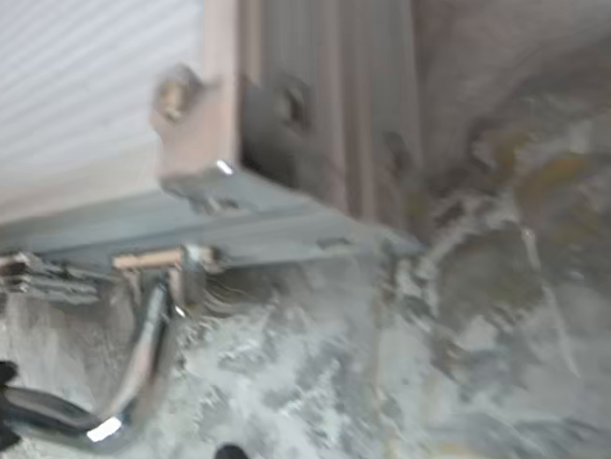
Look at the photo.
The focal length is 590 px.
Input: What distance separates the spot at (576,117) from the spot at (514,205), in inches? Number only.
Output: 0.8
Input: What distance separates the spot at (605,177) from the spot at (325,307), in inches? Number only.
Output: 2.7
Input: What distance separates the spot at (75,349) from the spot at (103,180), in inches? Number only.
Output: 5.9
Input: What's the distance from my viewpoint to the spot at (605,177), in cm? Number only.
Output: 14.3
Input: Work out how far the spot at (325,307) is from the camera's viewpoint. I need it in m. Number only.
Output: 0.175
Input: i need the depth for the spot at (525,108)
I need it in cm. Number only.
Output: 15.1
